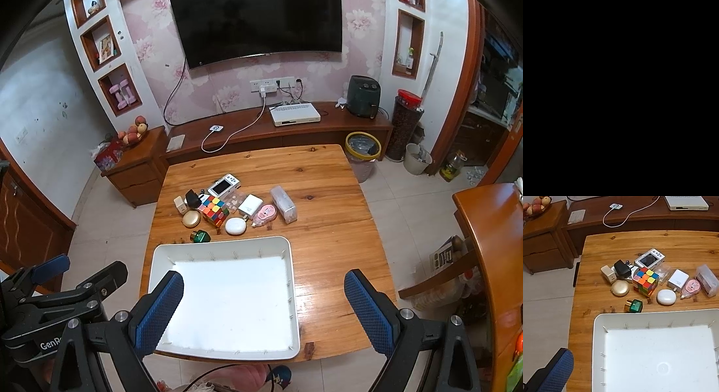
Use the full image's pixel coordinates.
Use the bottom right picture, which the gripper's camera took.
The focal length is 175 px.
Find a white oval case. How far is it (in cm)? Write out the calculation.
Pixel: (666, 296)
Endpoints: (656, 297), (676, 297)
Size in pixels = 676 - 656 = 20 px
True size ≈ 5.6 cm
Depth = focal length · true size / size in pixels = 175 · 5.6 / 20 = 49.0 cm
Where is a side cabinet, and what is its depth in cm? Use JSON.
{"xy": [539, 243], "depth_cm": 106.5}
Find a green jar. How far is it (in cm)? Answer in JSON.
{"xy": [633, 306], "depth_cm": 44.3}
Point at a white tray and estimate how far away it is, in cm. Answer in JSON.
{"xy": [599, 365], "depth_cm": 36.5}
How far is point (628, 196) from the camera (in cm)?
127.4
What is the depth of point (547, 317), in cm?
115.3
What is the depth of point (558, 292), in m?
1.251
